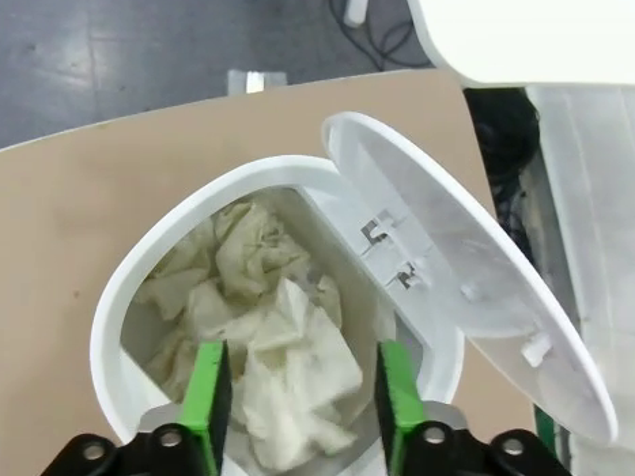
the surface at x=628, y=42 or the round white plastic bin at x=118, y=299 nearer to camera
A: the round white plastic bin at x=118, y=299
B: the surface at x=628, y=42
A: the round white plastic bin at x=118, y=299
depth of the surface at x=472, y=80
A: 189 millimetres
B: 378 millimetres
B: 378 millimetres
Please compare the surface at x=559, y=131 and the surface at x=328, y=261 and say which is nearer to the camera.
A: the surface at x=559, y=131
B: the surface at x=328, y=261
B: the surface at x=328, y=261
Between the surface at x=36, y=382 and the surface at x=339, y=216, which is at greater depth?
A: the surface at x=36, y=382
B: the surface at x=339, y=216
A: the surface at x=36, y=382
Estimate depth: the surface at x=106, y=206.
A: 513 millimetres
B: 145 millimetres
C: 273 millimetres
C: 273 millimetres
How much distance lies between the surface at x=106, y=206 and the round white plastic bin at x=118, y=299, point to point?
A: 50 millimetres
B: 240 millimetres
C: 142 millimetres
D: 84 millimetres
C: 142 millimetres
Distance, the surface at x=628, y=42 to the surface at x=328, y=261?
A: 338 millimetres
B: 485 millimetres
B: 485 millimetres
